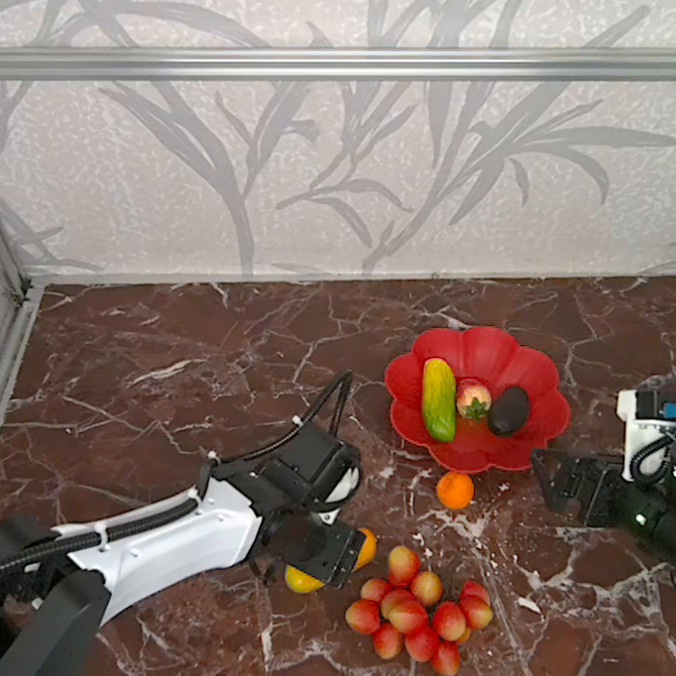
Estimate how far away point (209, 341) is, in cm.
115.9
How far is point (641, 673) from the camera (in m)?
0.846
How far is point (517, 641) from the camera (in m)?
0.869
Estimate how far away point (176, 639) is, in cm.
86.8
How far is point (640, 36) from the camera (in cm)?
96.6
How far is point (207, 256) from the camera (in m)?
1.250
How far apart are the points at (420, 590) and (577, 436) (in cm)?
35.5
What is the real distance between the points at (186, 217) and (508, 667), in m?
0.794
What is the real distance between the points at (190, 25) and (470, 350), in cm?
59.1
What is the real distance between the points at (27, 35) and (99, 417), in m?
0.516
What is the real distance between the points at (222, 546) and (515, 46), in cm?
74.2
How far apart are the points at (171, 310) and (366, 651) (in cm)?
61.6
